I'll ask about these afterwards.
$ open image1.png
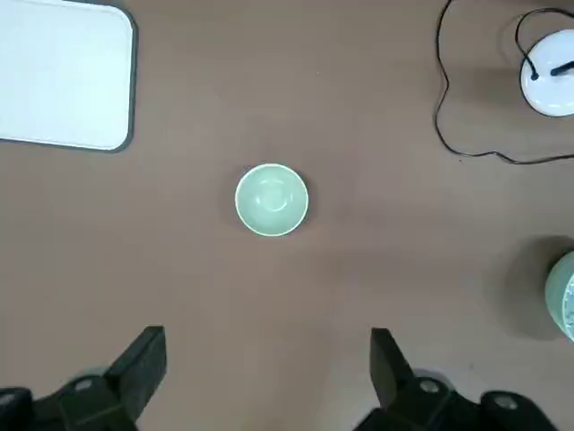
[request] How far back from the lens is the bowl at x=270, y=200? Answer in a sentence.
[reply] The picture puts the bowl at x=270, y=200 at a depth of 62.3cm.
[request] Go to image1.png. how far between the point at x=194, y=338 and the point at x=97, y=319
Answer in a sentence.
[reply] The segment joining the point at x=194, y=338 and the point at x=97, y=319 has a length of 19.1cm.
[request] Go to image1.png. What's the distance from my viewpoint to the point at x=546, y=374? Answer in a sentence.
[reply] Seen from the camera, the point at x=546, y=374 lies at a depth of 67.1cm.
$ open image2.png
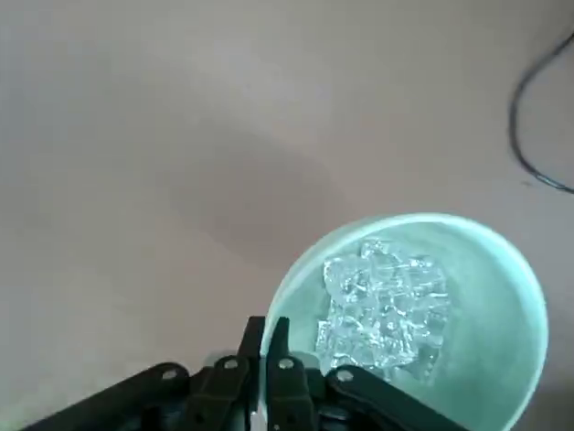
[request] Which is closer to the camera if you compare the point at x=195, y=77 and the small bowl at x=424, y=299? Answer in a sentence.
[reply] Of the small bowl at x=424, y=299 and the point at x=195, y=77, the one nearer the lens is the small bowl at x=424, y=299.
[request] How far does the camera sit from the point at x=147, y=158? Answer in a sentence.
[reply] From the lens, the point at x=147, y=158 is about 41.6cm away.
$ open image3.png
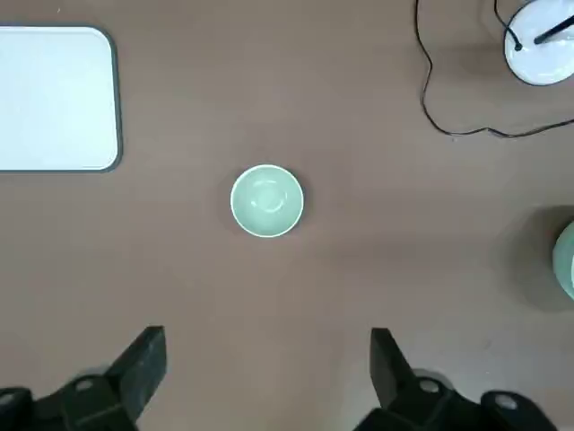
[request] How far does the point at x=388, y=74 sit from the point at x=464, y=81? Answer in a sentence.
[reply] The point at x=464, y=81 and the point at x=388, y=74 are 13.5cm apart.
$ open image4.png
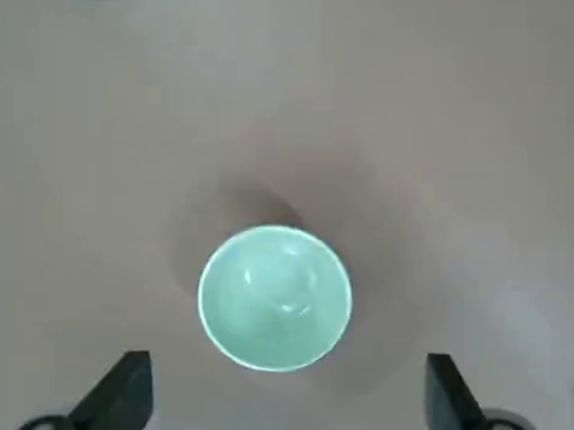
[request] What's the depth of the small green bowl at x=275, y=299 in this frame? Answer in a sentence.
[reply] The camera depth at the small green bowl at x=275, y=299 is 42.1cm.
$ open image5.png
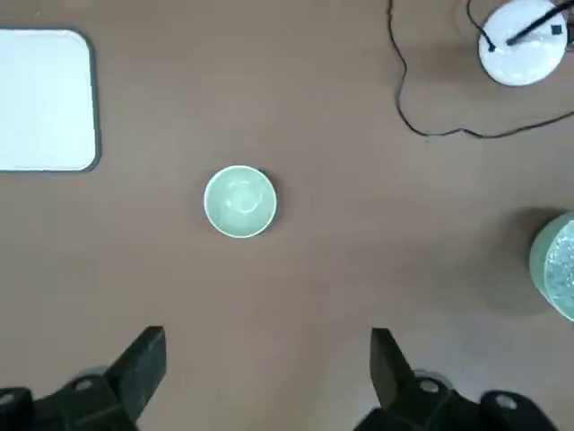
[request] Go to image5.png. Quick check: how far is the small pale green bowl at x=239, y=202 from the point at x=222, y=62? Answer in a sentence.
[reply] The distance from the small pale green bowl at x=239, y=202 to the point at x=222, y=62 is 24.6cm.
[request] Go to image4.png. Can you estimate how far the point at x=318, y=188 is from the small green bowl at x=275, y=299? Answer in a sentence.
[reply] As the crow flies, the small green bowl at x=275, y=299 to the point at x=318, y=188 is 10.5cm.
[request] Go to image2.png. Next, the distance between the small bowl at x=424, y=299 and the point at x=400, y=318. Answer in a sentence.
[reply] The distance from the small bowl at x=424, y=299 to the point at x=400, y=318 is 1.5cm.
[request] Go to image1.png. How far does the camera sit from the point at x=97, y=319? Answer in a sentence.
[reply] The distance from the camera to the point at x=97, y=319 is 66.6cm.
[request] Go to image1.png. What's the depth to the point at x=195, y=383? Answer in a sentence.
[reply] The point at x=195, y=383 is at a depth of 68.2cm.
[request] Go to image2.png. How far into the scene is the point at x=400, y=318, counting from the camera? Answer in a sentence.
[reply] In camera coordinates, the point at x=400, y=318 has a depth of 17.6cm.
